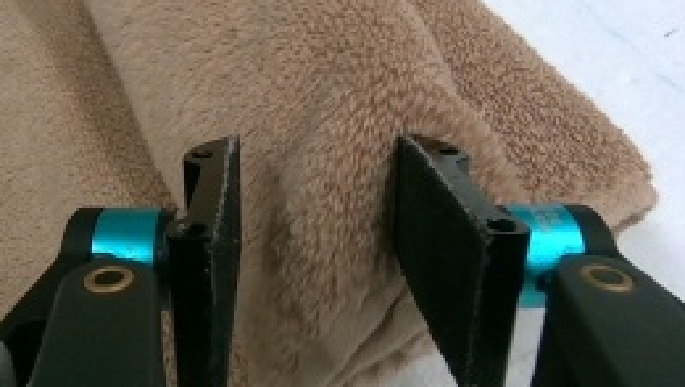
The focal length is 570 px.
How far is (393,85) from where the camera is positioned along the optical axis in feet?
0.37

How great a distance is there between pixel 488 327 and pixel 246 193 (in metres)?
0.06

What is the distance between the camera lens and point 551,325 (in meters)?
0.07

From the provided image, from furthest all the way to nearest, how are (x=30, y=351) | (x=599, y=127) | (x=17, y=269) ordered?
(x=17, y=269)
(x=599, y=127)
(x=30, y=351)

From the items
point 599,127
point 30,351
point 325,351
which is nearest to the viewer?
point 30,351

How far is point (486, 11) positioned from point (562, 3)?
1.92 inches

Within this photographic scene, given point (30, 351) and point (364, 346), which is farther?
point (364, 346)

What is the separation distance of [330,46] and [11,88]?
123 mm

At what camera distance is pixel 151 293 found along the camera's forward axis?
0.07 meters

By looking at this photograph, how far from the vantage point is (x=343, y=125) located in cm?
10.9

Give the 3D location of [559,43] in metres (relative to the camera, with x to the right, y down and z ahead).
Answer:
(0.065, -0.046, 0.183)

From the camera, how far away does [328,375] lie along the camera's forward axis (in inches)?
4.22

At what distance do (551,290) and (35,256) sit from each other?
0.448 feet

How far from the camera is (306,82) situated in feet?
0.39

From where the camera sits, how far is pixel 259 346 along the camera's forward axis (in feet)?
0.38

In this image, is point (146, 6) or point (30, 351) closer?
point (30, 351)

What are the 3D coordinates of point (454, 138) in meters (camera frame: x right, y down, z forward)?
(0.021, -0.011, 0.112)

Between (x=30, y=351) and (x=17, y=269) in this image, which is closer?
(x=30, y=351)

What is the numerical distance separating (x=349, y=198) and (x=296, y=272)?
0.053 feet

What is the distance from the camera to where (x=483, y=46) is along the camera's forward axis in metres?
0.14

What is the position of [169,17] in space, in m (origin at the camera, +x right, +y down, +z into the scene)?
(-0.047, -0.048, 0.149)

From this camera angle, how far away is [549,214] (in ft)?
0.28

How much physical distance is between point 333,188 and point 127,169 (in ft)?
0.28
